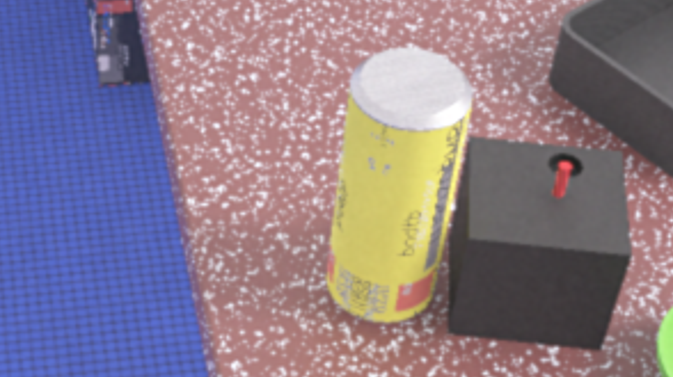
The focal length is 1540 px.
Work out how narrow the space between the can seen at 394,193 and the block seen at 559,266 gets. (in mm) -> 7
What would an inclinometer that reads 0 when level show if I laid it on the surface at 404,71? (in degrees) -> 0
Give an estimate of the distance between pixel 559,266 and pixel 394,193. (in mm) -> 87
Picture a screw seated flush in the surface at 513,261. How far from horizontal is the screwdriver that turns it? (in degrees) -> 0
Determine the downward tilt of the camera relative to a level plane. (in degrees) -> 44
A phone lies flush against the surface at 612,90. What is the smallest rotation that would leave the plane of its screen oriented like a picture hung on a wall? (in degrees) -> 0
